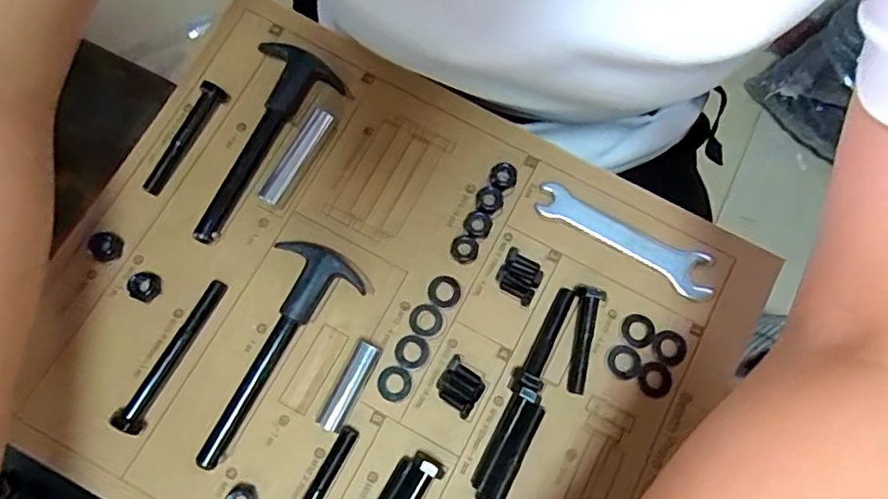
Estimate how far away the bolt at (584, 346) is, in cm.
33.2
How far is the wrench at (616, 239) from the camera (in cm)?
34.9
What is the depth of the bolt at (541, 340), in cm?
33.1
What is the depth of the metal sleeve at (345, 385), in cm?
32.2
